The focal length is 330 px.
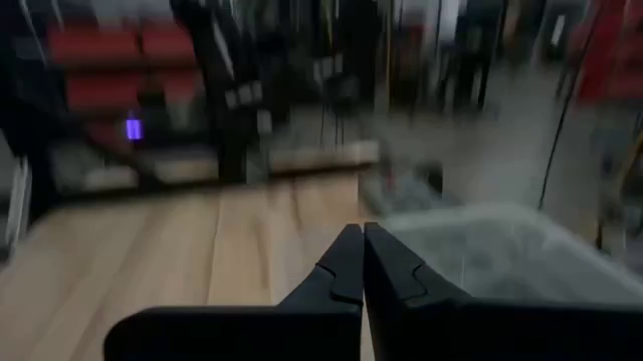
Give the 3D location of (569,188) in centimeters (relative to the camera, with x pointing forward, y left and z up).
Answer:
(252.6, -191.8, -5.0)

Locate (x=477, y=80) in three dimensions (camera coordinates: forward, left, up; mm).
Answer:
(4350, -2061, 1357)

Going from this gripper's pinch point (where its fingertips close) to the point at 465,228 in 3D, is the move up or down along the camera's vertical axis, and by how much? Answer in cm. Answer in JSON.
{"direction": "down", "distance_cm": 2.5}

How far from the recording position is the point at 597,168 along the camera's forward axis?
285.2 centimetres

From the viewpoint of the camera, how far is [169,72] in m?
2.28

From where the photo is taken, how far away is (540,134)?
3.76 m

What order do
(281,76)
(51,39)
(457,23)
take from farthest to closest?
(457,23) → (51,39) → (281,76)

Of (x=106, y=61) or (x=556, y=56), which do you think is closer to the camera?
(x=106, y=61)

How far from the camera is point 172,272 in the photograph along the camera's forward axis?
1.559 ft

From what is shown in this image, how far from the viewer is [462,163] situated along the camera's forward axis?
3.05 meters

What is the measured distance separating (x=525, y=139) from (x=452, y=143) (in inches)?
33.75

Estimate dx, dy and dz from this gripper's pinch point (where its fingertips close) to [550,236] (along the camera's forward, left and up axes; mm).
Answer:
(213, -215, -36)

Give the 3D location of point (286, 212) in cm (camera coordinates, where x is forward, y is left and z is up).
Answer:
(63.4, 7.2, -5.9)

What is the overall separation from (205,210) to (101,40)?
216.6cm

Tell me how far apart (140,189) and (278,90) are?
1.479 ft

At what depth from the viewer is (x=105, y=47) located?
2.14 m

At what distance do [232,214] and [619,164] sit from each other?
3464mm

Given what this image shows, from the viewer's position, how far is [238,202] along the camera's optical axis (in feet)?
2.22

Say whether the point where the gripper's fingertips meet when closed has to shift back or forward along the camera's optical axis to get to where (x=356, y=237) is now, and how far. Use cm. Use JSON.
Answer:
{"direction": "back", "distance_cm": 1.8}

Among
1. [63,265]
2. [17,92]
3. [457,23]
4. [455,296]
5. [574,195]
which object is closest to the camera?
[455,296]

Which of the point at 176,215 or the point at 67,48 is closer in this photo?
the point at 176,215

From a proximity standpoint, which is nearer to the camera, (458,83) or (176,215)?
(176,215)

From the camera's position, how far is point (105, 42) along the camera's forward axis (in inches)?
84.07

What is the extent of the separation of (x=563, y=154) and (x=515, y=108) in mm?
1526

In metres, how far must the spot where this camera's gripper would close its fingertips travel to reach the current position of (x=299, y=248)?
0.43

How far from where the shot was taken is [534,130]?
391.4 cm

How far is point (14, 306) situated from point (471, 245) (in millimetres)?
562
